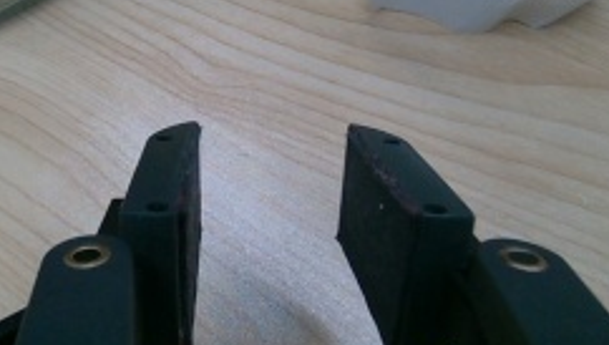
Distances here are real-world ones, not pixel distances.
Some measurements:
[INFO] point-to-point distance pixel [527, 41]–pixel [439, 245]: 13.8 centimetres.
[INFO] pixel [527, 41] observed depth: 18.9 centimetres.
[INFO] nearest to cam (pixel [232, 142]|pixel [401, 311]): Pixel [401, 311].
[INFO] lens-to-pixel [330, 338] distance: 12.1 centimetres.
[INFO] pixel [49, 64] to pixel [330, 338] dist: 11.6 centimetres.
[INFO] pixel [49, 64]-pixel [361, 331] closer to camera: Pixel [361, 331].
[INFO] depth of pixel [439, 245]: 7.5 centimetres.
